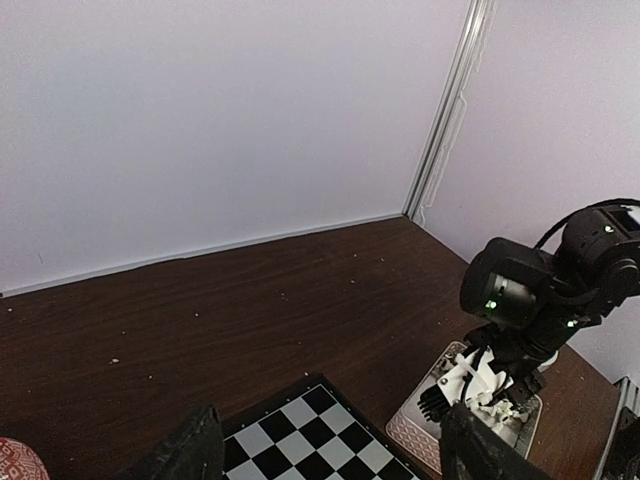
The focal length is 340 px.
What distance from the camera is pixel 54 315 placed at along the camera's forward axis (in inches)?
14.55

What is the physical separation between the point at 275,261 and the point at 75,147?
38.8 cm

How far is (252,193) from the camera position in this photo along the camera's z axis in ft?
1.995

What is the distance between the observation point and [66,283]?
43.2 cm

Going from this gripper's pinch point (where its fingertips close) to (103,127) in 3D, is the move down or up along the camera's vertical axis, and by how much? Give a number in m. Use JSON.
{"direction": "up", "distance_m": 0.225}

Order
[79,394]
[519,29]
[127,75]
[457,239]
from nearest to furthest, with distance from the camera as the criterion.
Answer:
1. [79,394]
2. [127,75]
3. [519,29]
4. [457,239]

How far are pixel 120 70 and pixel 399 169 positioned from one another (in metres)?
0.666

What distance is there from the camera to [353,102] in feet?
2.056

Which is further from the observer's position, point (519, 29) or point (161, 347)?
point (519, 29)

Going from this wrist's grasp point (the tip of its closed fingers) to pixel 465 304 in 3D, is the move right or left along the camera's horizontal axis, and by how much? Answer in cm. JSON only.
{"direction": "right", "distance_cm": 11.8}

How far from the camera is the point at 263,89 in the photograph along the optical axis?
50.2 cm

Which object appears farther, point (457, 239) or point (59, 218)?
point (457, 239)

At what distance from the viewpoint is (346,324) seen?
0.513m

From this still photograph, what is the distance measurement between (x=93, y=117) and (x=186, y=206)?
221mm

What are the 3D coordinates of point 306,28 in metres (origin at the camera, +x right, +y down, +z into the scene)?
(-0.038, -0.367, 0.476)

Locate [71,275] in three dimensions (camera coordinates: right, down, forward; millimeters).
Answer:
(-433, 43, 452)

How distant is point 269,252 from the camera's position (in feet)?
2.044

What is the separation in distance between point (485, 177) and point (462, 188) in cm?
7.3

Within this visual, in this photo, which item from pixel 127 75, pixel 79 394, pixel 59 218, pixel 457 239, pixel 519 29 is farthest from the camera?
pixel 457 239

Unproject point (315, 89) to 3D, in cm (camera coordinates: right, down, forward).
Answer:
(-2.5, -28.8, 55.8)

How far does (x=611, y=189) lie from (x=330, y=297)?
611 mm

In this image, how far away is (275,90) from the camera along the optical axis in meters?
0.516

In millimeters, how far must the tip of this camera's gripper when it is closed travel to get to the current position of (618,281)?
246

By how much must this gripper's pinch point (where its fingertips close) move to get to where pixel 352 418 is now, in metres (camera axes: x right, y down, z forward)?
(0.026, 0.144, 0.267)

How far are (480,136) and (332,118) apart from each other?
384 millimetres

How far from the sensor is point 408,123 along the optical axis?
75.3 centimetres

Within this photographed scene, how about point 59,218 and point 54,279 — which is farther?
point 54,279
